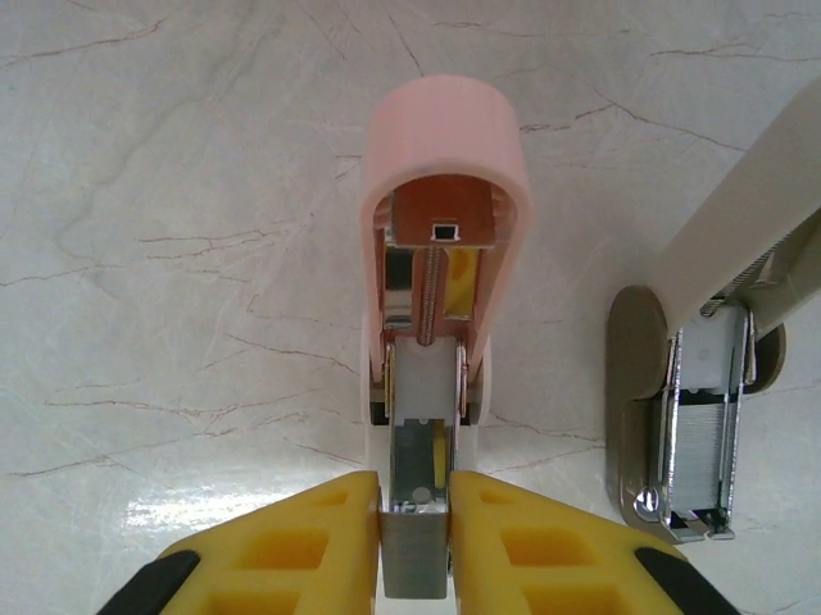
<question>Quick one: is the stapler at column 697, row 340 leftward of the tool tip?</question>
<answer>No.</answer>
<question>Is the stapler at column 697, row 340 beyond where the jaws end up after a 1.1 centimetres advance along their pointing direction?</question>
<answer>Yes.</answer>
